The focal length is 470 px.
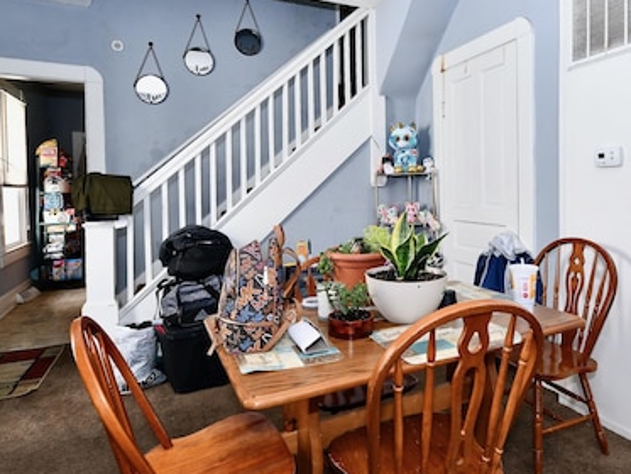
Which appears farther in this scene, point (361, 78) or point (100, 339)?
point (361, 78)

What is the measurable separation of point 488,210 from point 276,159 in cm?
211

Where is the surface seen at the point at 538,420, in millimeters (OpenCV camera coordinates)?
(932, 756, 1903)

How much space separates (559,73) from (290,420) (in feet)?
7.15

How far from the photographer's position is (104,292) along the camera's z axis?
3.18 m

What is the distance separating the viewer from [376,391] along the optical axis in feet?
3.42

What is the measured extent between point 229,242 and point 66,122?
5.05 metres

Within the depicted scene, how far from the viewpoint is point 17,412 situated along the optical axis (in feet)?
9.50

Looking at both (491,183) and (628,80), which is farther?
(491,183)

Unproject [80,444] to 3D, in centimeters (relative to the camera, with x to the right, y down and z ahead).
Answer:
(-109, 97, 251)

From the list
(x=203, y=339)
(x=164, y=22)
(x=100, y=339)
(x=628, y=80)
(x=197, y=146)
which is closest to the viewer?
(x=100, y=339)

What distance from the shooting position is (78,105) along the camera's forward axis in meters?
7.12

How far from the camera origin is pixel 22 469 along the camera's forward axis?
7.63ft

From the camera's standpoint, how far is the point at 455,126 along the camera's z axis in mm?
3357

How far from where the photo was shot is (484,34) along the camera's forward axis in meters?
2.95

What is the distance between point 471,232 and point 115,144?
10.5 ft

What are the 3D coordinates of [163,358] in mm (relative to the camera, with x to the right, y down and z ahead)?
(-914, 733, 3141)

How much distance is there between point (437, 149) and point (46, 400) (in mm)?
3040

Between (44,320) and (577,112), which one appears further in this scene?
(44,320)

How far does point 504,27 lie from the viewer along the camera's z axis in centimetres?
271

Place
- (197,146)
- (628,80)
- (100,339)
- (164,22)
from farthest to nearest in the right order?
(164,22), (197,146), (628,80), (100,339)

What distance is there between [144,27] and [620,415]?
4664mm

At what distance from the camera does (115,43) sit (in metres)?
4.27
